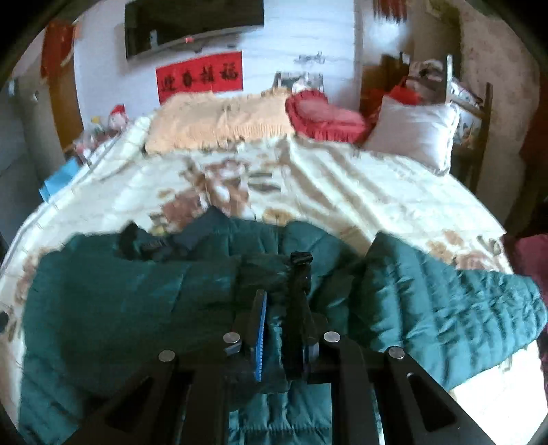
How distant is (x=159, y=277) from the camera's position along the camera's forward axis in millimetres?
168

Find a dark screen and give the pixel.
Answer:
(192, 24)

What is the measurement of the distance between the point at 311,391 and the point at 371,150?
2.639ft

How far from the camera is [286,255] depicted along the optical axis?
21.2cm

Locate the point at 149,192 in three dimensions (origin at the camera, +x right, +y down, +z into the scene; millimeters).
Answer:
(-280, -110, 399)

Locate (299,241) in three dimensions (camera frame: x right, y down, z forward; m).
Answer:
(0.025, -0.001, 0.222)

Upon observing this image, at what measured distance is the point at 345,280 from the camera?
180 millimetres

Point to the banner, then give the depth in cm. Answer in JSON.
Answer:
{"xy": [200, 77], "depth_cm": 80.7}

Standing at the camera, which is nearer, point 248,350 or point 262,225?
point 248,350

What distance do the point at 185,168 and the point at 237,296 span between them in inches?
16.93

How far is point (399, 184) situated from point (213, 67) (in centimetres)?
104.8

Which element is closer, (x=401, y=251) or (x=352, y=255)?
(x=401, y=251)

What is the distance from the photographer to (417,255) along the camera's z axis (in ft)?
0.59

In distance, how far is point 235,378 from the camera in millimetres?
60

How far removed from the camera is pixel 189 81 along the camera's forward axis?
81.2 cm

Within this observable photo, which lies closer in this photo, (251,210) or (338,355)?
(338,355)

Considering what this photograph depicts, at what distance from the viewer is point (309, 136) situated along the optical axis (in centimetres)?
74.4

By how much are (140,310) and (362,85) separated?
1.25 meters

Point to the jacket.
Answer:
(102, 301)

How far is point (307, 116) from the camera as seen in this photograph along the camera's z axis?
0.76 meters
